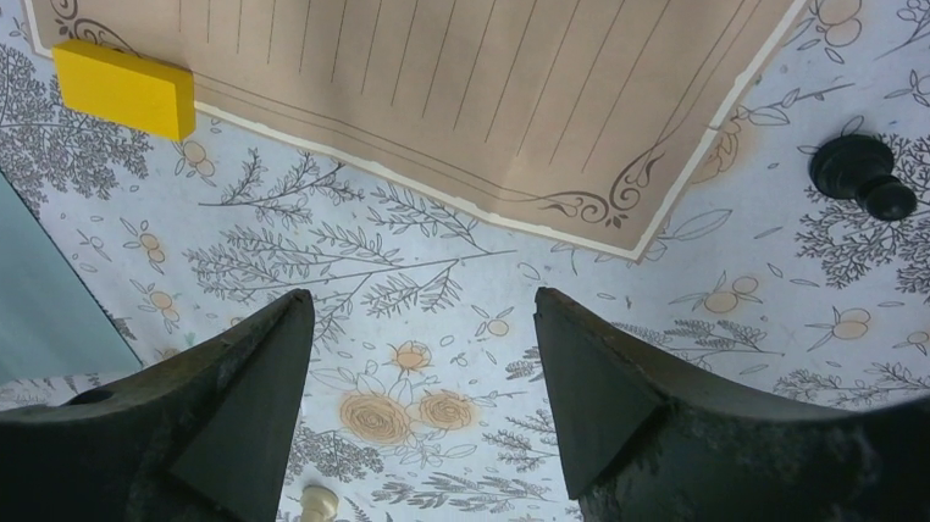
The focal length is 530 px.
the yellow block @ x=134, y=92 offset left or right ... left 11cm
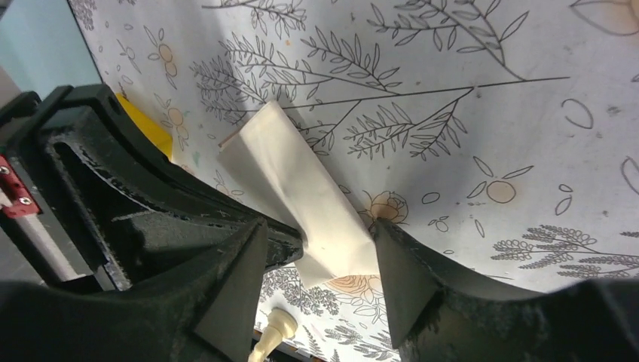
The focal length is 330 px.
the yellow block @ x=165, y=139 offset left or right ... left 10cm
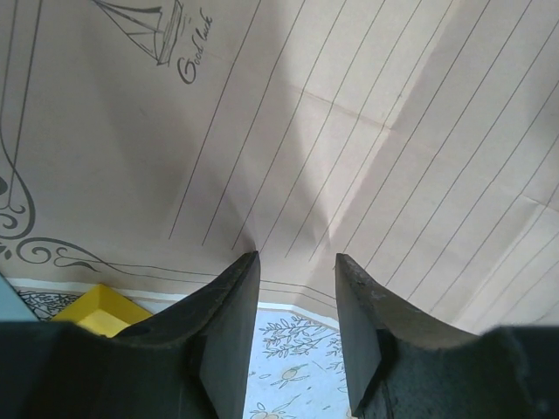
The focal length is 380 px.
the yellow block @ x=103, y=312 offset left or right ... left 6cm
